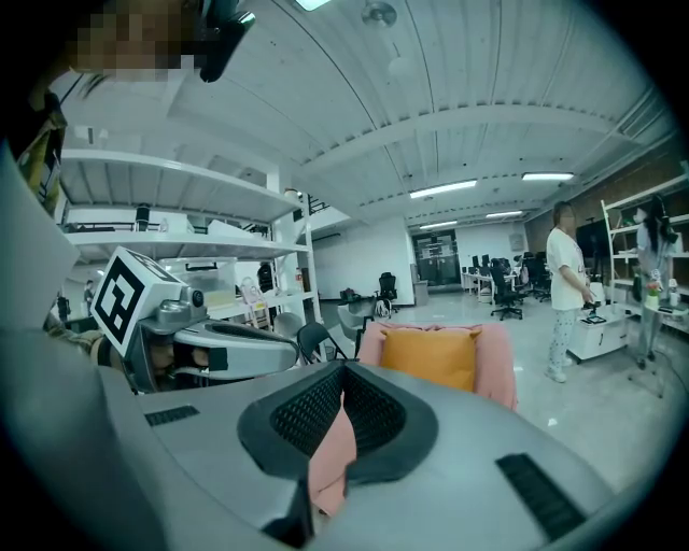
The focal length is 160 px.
Pixel (401,249) is it farther from camera than pixel (252,312)?
(1) Yes
(2) No
=> (1)
Which one is less deep in the scene, pixel (328,283) or pixel (225,156)?
(1) pixel (328,283)
(2) pixel (225,156)
=> (2)
In terms of distance to the camera, which is greater: pixel (412,173) or pixel (388,234)?
(1) pixel (388,234)
(2) pixel (412,173)
=> (1)
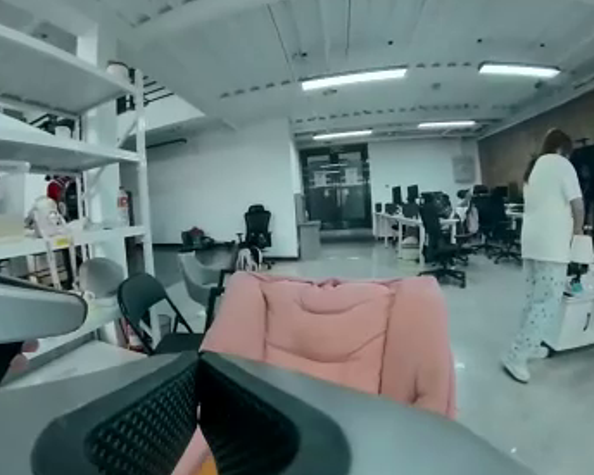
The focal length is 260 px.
Pixel (309,263) is it farther from camera than pixel (85,19)?
(1) Yes
(2) No
=> (1)
Which one is less deep in the scene, pixel (297,7) or pixel (344,120)?
(1) pixel (297,7)
(2) pixel (344,120)
=> (1)
In terms of distance to the camera, which is greater: pixel (423,137) or pixel (391,63)?
(1) pixel (423,137)
(2) pixel (391,63)
=> (1)
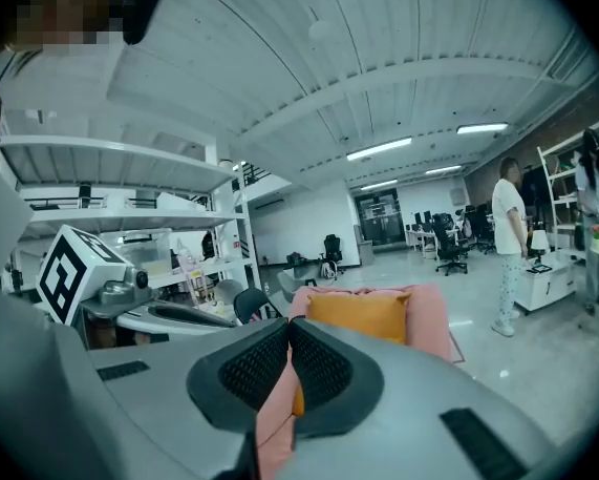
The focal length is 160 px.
Pixel (305,155) is it farther from camera than pixel (358,257)?
(1) No
(2) Yes
=> (1)
Which one is less deep in the scene, pixel (317,238) or pixel (280,161)?
(1) pixel (317,238)
(2) pixel (280,161)
=> (2)
In terms of distance to the camera, which is greater: pixel (353,179) or pixel (275,95)?
(1) pixel (275,95)
(2) pixel (353,179)
=> (2)
